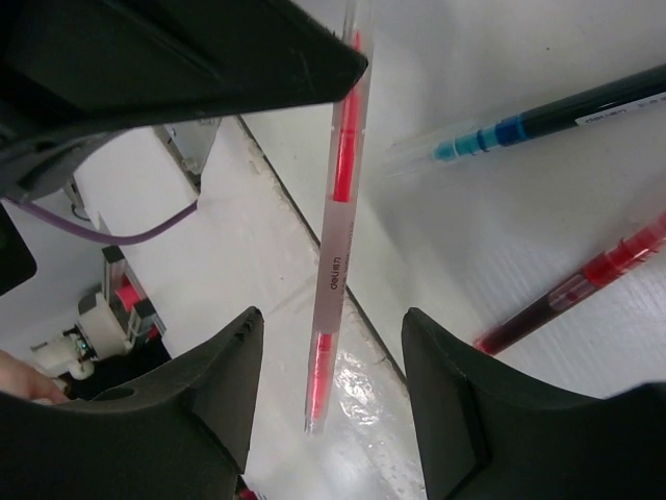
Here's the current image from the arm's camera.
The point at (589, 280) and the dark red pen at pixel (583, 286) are 4 mm apart.
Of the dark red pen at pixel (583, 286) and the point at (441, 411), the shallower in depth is the point at (441, 411).
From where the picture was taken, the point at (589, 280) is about 139 mm away.
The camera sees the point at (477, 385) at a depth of 77 mm.
